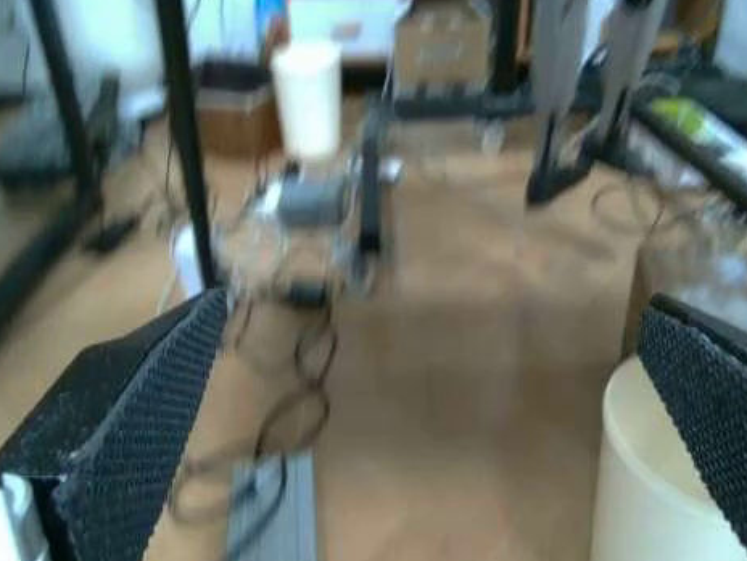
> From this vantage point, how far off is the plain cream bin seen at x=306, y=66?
169.8 cm
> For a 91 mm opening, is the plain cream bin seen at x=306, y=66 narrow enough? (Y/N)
N
